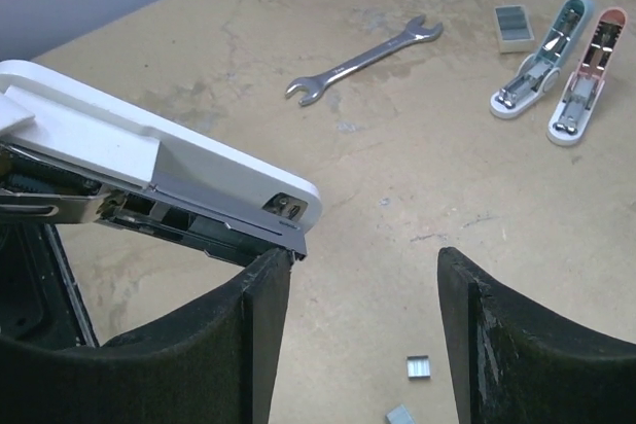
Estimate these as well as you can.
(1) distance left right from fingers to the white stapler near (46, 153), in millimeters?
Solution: 76mm to the left
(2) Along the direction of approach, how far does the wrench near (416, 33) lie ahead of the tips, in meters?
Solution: 0.334m
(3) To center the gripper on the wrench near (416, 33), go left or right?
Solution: right
